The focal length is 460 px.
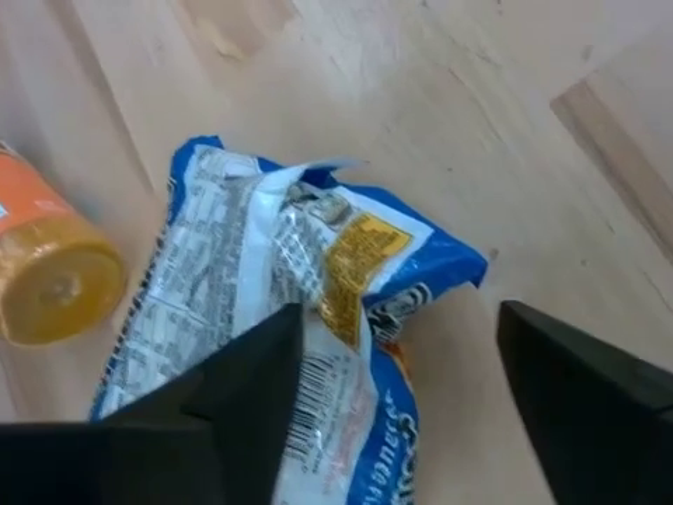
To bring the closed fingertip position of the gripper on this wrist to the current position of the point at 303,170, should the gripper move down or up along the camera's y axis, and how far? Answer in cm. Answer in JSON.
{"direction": "up", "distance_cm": 3.8}

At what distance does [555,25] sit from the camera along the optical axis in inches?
4.65

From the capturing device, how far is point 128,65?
198 millimetres

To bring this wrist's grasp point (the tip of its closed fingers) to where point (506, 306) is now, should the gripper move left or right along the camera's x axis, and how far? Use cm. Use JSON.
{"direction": "right", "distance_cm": 2.4}

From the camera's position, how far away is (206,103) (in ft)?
0.576

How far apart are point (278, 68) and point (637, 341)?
5.44 inches

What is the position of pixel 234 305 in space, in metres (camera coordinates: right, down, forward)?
(-0.025, 0.013, 0.116)

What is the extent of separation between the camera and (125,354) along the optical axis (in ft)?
0.460

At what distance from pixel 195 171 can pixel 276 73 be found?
4.9cm

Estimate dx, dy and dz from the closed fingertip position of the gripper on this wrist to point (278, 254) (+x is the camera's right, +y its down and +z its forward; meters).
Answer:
(-0.032, -0.017, 0.002)

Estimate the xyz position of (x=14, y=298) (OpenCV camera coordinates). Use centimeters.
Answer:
(-10.5, 1.5, 15.6)

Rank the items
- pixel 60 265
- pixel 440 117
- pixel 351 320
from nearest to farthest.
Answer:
pixel 351 320, pixel 440 117, pixel 60 265

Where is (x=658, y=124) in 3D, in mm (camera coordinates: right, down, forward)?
(79, -31, 106)

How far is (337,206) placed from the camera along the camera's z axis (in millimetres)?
108

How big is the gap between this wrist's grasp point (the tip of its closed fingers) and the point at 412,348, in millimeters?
26

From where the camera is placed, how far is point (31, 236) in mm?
160

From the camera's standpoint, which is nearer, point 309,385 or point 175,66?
point 309,385

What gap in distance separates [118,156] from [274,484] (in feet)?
0.524

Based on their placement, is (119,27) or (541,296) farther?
(119,27)

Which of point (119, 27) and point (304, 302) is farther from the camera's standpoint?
point (119, 27)

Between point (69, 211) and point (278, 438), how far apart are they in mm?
139

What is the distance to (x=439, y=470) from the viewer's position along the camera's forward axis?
127 millimetres

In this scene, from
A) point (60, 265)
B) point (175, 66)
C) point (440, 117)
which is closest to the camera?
point (440, 117)

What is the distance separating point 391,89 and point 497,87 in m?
0.032

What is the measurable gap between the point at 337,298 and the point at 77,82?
0.182 m

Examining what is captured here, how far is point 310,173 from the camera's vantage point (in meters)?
0.116

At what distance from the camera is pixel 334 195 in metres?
0.110
